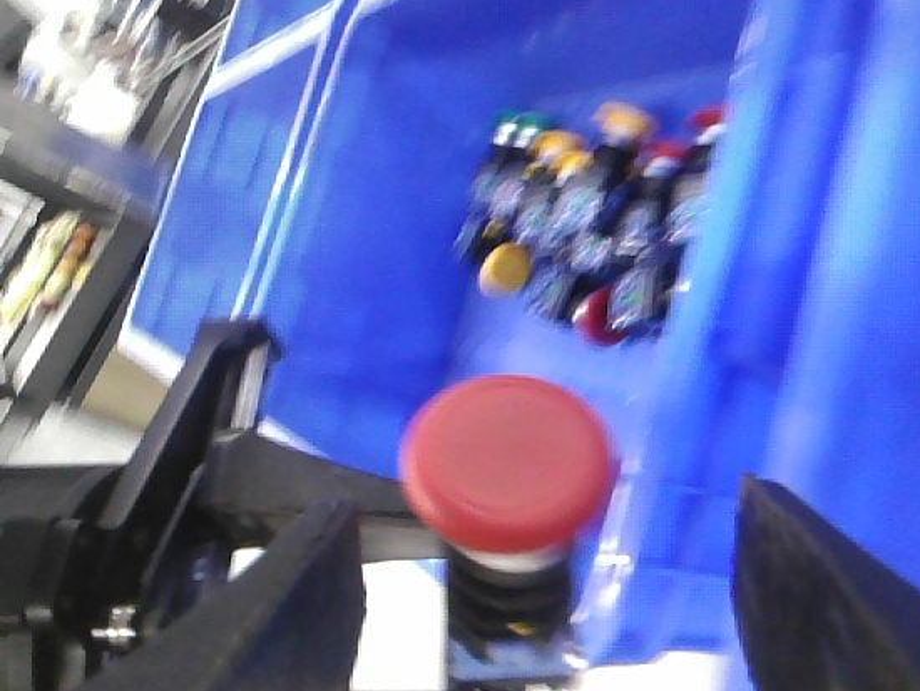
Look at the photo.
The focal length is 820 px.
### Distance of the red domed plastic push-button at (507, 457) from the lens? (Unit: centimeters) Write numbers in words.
Fifteen centimetres.

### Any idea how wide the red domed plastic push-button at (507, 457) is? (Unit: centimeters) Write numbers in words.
Four centimetres.

